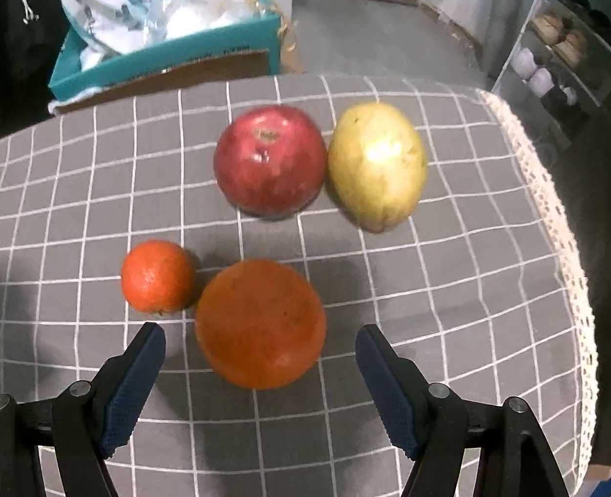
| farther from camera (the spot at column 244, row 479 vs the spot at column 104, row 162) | The spot at column 104, row 162 |
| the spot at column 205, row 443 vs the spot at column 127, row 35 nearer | The spot at column 205, row 443 |
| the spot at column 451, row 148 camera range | 0.23 m |
